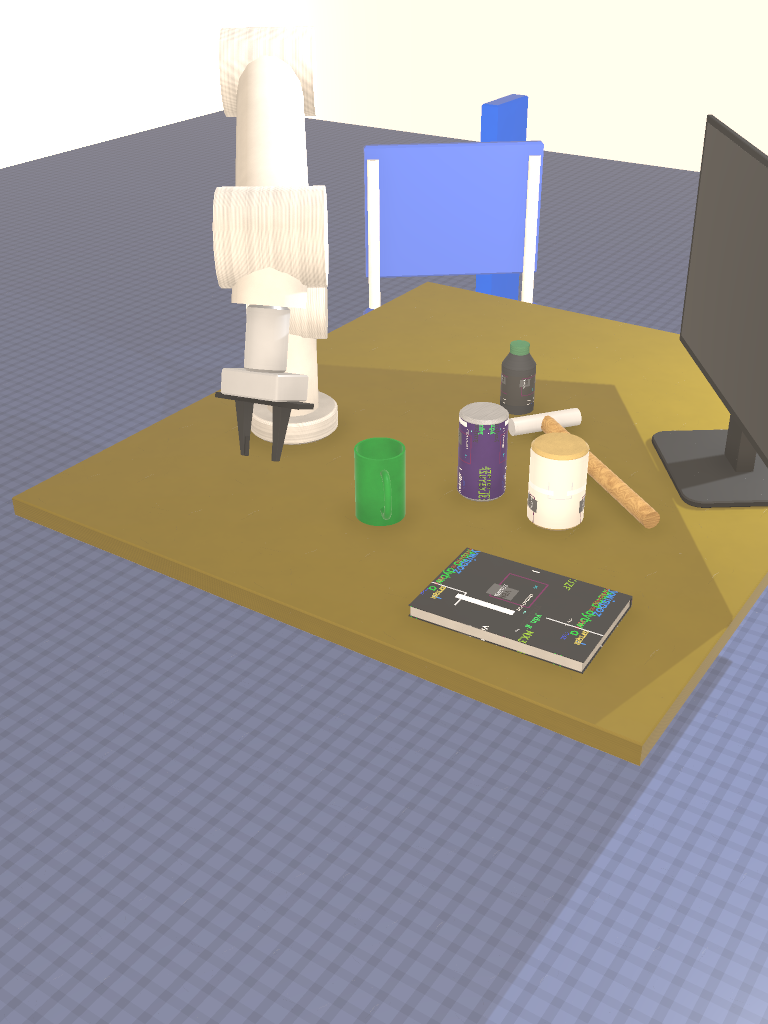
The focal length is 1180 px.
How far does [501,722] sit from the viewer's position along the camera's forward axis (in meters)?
2.264

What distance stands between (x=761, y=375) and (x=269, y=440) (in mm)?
703

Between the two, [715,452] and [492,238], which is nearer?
[715,452]

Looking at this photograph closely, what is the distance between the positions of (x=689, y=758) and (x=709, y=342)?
833 mm

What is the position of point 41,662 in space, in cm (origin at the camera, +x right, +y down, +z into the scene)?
(-70.6, 31.0, 244.0)

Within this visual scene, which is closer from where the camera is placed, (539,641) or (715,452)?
(539,641)

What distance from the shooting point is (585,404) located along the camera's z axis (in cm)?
187.9

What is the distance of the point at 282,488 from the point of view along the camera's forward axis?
5.399ft

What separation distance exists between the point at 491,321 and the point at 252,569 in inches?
36.41

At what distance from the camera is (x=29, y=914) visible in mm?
1870

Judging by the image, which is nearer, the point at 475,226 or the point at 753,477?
the point at 753,477

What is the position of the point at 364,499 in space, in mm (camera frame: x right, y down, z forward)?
(-25, -16, 1542)

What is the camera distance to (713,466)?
5.483ft

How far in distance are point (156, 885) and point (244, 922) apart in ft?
0.553

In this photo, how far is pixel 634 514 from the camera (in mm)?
1551

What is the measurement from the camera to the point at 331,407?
5.885 ft

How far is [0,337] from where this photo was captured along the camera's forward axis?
4027mm
